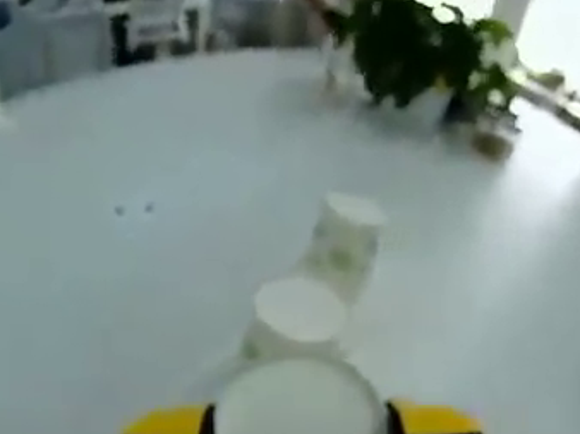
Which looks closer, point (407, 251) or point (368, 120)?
point (407, 251)

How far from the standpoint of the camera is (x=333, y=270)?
0.977 ft

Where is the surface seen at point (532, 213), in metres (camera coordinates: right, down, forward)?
(0.415, -0.015, 0.527)

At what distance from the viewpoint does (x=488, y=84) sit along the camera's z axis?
2.020 feet

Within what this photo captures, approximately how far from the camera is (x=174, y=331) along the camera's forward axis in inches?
10.30

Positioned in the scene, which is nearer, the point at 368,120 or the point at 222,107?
the point at 222,107

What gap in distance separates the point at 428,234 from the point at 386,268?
0.317 feet

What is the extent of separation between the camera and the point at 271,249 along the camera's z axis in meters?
0.353

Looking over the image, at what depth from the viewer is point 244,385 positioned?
0.104 meters

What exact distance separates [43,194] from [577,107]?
3593mm

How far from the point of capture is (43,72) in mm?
711

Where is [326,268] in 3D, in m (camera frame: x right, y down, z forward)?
(0.031, 0.043, 0.300)

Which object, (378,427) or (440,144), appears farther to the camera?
(440,144)

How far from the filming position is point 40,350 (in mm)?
221

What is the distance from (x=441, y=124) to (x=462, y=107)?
61 millimetres

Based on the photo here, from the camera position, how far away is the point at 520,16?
3637 millimetres

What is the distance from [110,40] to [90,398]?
0.931m

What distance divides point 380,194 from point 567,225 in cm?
39.2

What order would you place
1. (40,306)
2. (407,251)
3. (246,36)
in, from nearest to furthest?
1. (40,306)
2. (407,251)
3. (246,36)

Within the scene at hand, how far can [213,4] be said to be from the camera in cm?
233.7

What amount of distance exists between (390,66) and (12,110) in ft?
2.467

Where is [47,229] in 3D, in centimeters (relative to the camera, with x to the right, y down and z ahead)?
(-25.7, 0.7, 32.6)

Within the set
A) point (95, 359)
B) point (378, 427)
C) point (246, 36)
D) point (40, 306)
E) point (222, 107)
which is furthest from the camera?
point (246, 36)
